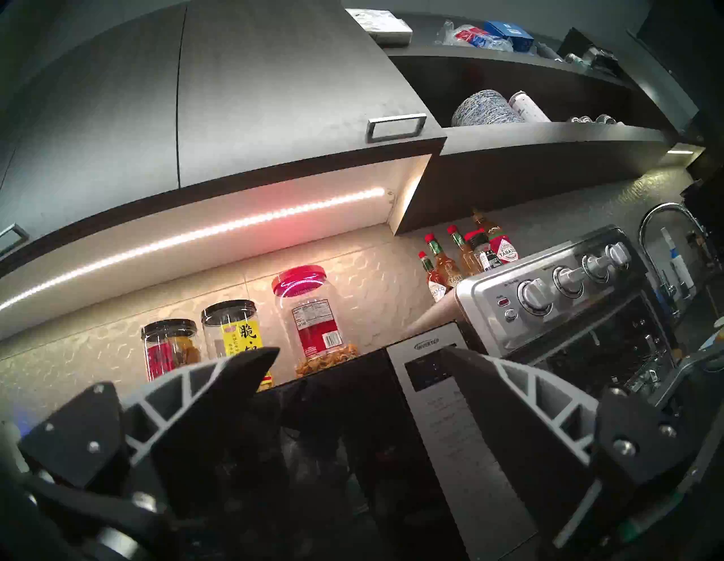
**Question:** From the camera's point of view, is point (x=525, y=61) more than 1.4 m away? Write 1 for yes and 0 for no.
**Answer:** 0

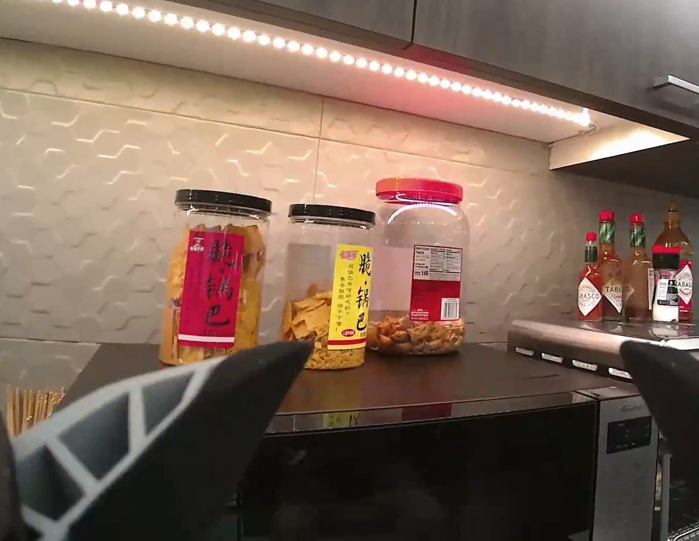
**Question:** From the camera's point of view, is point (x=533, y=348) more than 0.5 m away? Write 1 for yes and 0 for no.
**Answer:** 1

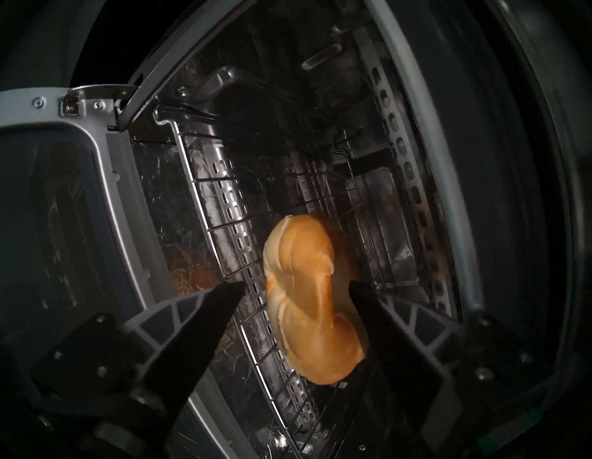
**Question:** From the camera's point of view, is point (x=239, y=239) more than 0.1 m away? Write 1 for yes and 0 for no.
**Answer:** 1

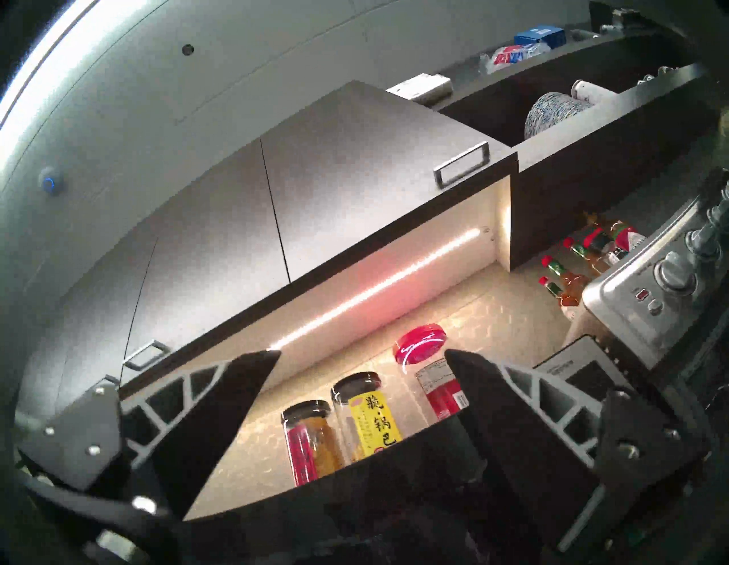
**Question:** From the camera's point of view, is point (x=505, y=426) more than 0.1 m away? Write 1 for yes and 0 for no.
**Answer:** 0

